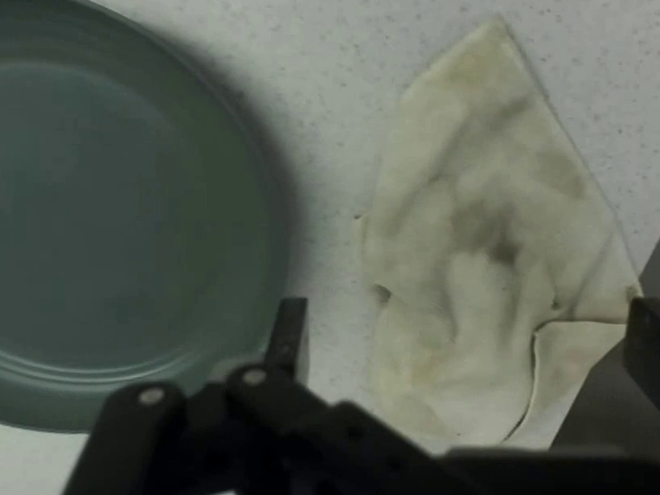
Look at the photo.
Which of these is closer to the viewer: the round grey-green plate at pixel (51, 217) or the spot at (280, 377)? spot at (280, 377)
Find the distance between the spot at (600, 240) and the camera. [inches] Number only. 13
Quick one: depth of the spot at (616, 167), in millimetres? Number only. 317
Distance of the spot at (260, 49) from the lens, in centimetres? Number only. 29
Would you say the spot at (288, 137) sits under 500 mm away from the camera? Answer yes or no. Yes
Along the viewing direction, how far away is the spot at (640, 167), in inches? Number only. 12
